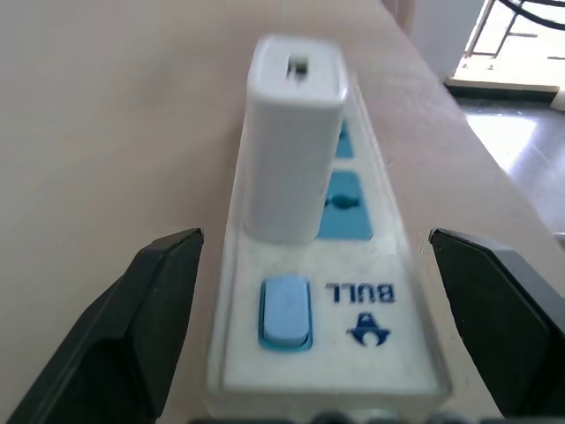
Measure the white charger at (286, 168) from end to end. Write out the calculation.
Real span ~ 6.8 cm
Edges: (278, 241), (303, 39)
Span in the image = sqrt((303 - 278)**2 + (241 - 39)**2) = 204 px
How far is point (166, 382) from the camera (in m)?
0.075
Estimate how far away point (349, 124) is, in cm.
16.1
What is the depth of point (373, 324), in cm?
9.2
